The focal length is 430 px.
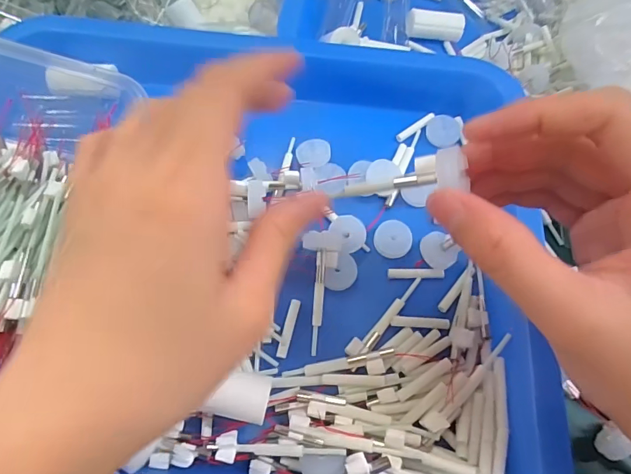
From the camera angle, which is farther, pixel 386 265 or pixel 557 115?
pixel 386 265

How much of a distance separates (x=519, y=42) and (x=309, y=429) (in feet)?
1.059

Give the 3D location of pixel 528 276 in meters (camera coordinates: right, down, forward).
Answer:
(0.066, 0.012, 0.134)

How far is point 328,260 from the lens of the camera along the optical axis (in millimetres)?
230

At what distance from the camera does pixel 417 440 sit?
19.5 centimetres

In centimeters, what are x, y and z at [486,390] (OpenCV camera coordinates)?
(8.0, 7.1, 20.1)

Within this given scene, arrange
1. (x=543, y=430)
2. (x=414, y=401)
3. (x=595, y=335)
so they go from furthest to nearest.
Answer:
(x=414, y=401)
(x=543, y=430)
(x=595, y=335)

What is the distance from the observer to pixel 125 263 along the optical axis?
11.8cm

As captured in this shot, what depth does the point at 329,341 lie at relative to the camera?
0.225 meters

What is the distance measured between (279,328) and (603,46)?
0.868 feet

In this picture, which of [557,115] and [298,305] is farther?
[298,305]

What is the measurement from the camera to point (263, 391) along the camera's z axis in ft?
0.652

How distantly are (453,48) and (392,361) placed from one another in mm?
249

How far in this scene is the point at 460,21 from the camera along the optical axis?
327 millimetres

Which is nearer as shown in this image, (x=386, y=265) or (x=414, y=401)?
(x=414, y=401)

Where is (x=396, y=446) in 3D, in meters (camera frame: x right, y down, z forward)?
(0.035, 0.091, 0.189)

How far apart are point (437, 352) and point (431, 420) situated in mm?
33

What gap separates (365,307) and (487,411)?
0.075m

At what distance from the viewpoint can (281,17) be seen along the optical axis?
0.960 feet

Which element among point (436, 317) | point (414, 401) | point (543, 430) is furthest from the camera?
point (436, 317)

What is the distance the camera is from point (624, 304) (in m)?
0.125

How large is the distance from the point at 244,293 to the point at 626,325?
0.111 m

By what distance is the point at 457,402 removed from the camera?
0.652 feet
